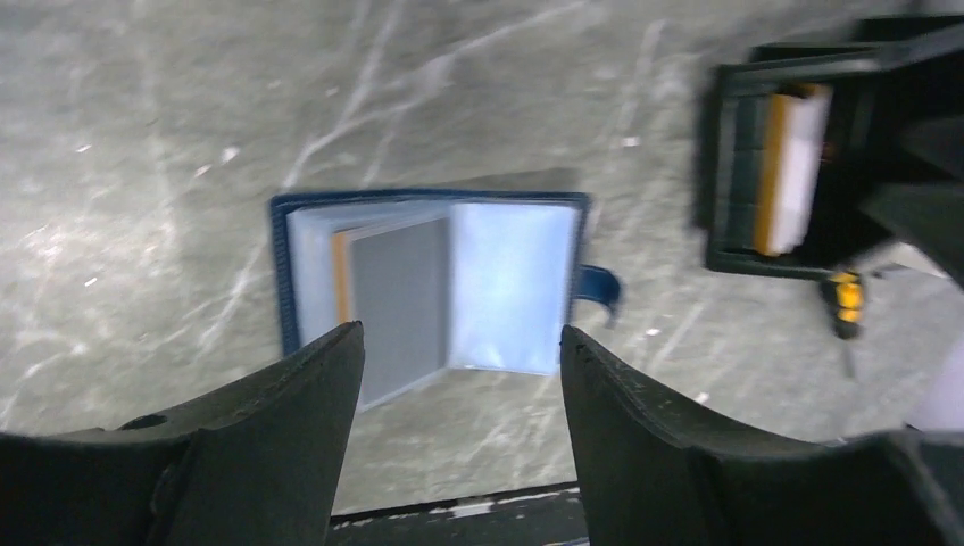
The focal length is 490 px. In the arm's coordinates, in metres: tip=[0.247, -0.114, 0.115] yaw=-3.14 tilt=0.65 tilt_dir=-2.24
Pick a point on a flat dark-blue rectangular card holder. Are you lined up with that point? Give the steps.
Flat dark-blue rectangular card holder: pixel (512, 286)
Spot straight below the gripper: (383, 244)
Error right in the picture ≈ 0.064 m
Error up in the picture ≈ -0.030 m
Picture right, in the arm's axes = (cos(yaw), sin(yaw)) = (cos(-3.14), sin(-3.14)) = (-1.000, -0.002)
Picture up, in the arm's axes = (-sin(yaw), cos(yaw)) = (0.002, -1.000)
Move = error right × picture right + error up × picture up = 0.064 × (-1.000, -0.002) + (-0.030) × (0.002, -1.000) = (-0.064, 0.030) m
Goal = tip + move = (0.247, -0.114) + (-0.064, 0.030) = (0.183, -0.084) m
Length of the move = √((-0.064)² + 0.030²) = 0.071 m
Lined up (within 0.02 m)? 0.071 ≥ 0.02, so no
